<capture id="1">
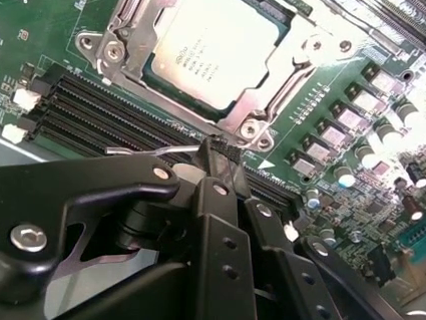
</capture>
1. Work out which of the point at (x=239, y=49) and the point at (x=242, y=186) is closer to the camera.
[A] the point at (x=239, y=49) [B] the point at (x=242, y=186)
[B]
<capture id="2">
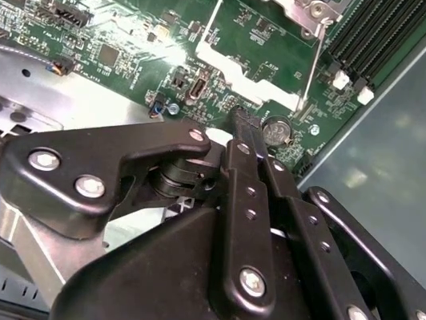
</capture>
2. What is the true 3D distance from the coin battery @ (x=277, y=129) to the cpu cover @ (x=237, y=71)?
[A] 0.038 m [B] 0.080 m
[B]
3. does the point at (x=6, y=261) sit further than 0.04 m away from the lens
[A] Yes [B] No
[A]
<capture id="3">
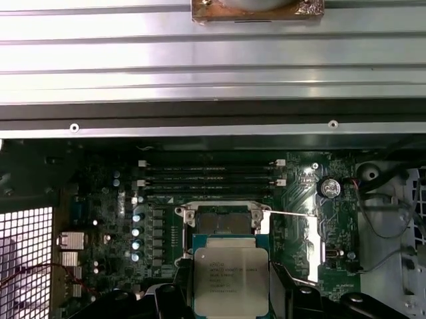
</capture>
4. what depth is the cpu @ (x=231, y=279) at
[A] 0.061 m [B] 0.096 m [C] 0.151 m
[C]
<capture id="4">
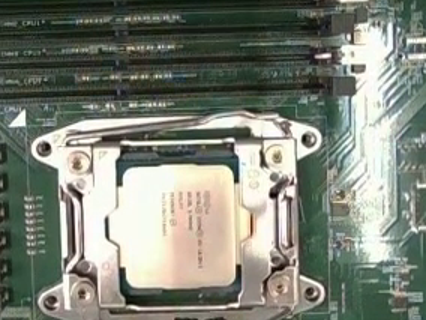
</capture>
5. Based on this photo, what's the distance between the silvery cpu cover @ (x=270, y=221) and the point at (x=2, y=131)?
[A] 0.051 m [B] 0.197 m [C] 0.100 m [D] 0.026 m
[C]
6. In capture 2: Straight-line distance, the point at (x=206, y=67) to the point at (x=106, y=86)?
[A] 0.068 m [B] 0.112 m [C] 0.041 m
[A]
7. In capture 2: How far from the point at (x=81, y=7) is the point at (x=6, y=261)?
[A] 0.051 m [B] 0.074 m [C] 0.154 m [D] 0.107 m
[C]
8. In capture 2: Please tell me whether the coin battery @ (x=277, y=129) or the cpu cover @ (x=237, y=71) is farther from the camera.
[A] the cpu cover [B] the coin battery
[B]
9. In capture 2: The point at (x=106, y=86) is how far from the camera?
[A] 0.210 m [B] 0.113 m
[A]
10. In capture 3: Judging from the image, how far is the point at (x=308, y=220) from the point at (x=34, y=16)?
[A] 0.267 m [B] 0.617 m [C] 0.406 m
[C]
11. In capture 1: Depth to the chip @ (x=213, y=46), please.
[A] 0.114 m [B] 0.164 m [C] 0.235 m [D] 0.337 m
[B]
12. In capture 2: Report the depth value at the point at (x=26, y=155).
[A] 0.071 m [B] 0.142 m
[A]
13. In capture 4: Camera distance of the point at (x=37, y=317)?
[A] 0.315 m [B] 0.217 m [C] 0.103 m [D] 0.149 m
[B]
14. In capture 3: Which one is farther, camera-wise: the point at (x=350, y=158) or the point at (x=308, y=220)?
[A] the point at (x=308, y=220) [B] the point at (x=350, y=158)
[B]
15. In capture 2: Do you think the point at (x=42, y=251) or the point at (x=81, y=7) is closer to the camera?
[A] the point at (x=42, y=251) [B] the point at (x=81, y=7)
[A]
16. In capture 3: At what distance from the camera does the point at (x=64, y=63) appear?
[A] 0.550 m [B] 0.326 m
[B]
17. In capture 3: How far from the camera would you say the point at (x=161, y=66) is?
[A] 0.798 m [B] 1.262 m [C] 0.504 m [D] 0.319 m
[D]
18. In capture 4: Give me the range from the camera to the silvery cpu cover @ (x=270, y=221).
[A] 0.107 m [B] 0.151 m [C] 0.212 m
[C]
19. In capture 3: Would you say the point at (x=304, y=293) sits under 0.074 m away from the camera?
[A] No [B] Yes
[A]
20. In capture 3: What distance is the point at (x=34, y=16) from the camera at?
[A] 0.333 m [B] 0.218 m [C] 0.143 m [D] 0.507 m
[A]
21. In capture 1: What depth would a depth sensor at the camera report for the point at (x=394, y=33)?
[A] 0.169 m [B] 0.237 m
[A]
